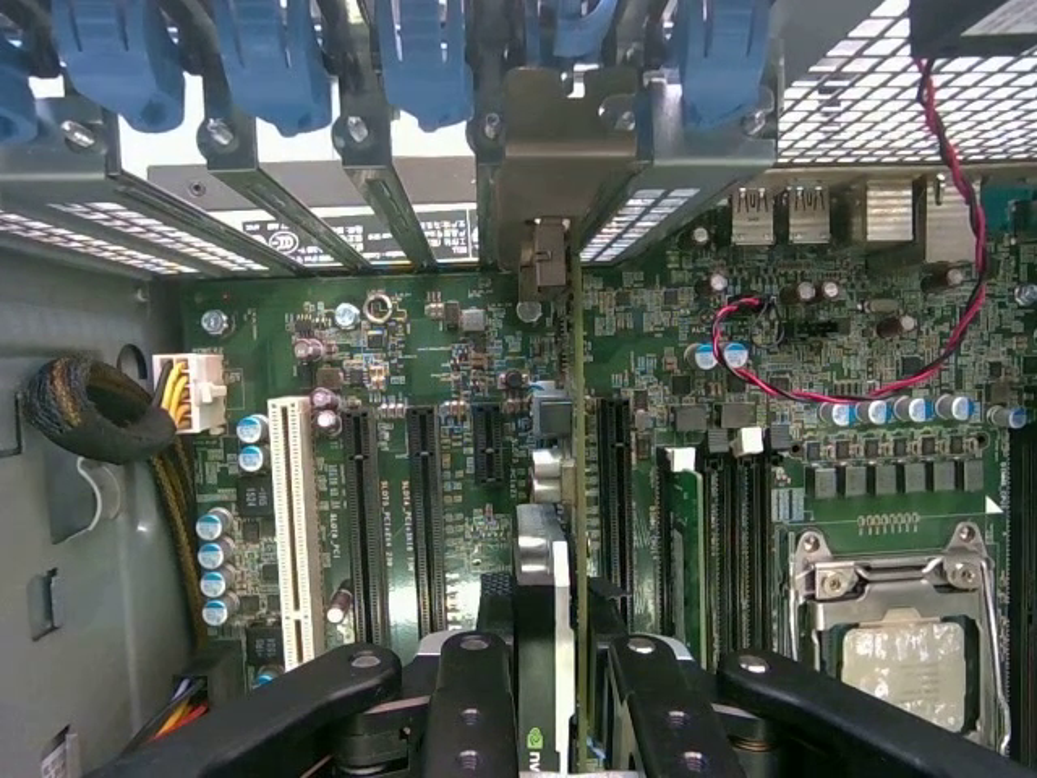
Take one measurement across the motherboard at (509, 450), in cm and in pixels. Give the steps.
True span ≈ 26.6 cm
Edge pixels: (225, 429), (1009, 488)
Span in the image = √((1009 − 225)² + (488 − 429)²) = 786 px
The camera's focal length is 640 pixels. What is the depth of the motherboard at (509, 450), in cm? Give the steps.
Depth = focal length × true span / span in the image = 640 × 26.6 / 786 = 21.7 cm
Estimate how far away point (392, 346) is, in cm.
20.7
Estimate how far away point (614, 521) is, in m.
0.211
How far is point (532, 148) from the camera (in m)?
0.096
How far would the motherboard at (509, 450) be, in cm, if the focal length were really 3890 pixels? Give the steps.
Depth = focal length × true span / span in the image = 3890 × 26.6 / 786 = 131.6 cm
